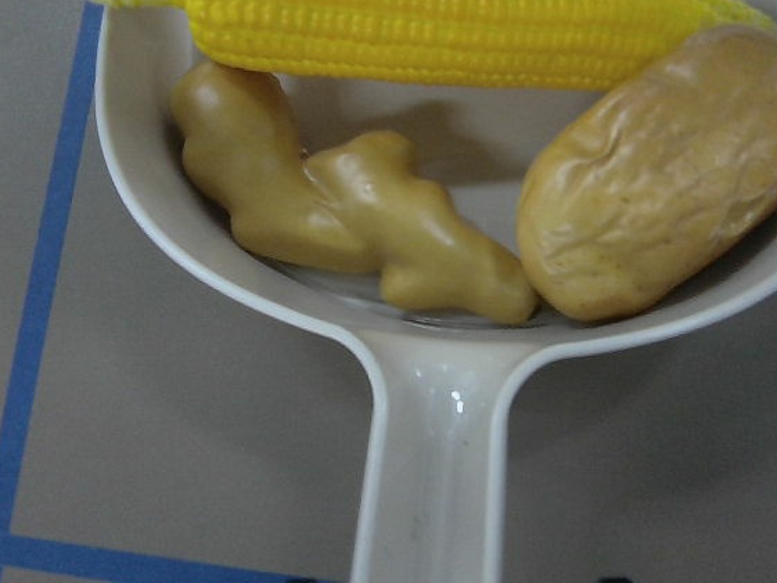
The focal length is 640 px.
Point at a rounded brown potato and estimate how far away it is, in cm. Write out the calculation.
Location: (684, 157)
Endpoints: (609, 93), (729, 247)
Span in the image = √((729 - 609)² + (247 - 93)²) = 195 px
True span ≈ 5.0 cm
Depth = focal length × true span / span in the image = 640 × 5.0 / 195 = 16.4 cm
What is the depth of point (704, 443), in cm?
20.1
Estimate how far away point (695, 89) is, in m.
0.162
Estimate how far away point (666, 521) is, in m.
0.198
